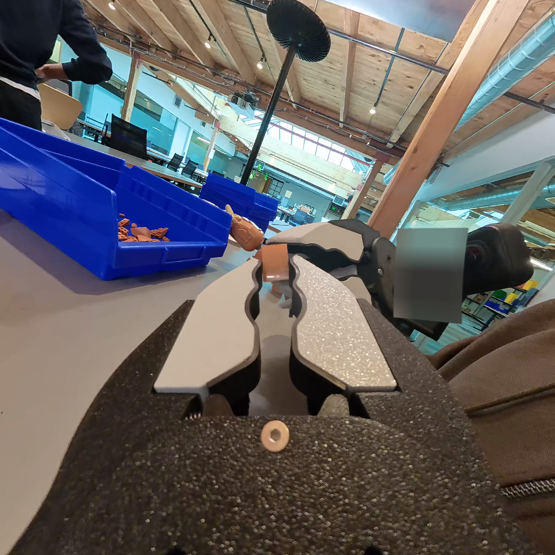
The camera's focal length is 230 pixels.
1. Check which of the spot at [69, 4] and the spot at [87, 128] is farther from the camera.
the spot at [87, 128]
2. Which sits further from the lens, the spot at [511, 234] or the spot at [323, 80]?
the spot at [323, 80]
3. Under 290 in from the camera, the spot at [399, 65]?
yep
